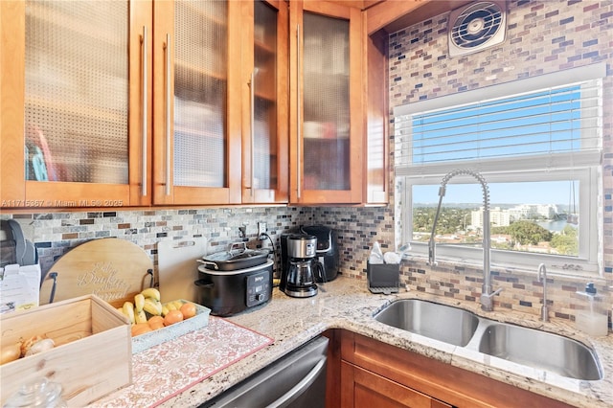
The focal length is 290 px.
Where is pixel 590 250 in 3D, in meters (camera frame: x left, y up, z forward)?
(-1.19, -0.19, 1.20)

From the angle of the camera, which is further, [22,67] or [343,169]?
[343,169]

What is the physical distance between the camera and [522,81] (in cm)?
130

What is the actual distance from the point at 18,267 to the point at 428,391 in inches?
56.8

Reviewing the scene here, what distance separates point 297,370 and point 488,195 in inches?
44.6

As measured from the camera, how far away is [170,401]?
72 centimetres

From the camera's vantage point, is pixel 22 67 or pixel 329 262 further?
pixel 329 262

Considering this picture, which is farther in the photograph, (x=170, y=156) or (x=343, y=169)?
(x=343, y=169)

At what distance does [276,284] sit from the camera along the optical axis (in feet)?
5.48

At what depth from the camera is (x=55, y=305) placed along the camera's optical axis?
0.87 meters

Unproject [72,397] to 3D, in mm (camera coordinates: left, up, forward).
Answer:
(562, -465, 688)

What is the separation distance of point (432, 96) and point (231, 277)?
1.39 m

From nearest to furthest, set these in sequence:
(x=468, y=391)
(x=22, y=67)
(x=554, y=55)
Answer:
(x=22, y=67), (x=468, y=391), (x=554, y=55)

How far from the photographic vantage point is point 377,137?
1.62 metres

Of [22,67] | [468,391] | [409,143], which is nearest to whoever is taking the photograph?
[22,67]

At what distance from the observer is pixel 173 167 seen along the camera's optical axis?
40.5 inches

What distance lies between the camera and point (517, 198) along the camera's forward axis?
1.37 metres

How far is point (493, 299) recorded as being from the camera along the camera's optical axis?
4.42ft

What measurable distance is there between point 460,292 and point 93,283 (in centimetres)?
165

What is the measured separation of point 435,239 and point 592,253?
62 cm

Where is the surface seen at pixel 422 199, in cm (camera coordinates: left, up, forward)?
(-68, 3, 167)

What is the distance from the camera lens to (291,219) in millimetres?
1932

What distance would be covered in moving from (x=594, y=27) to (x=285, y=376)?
5.83ft
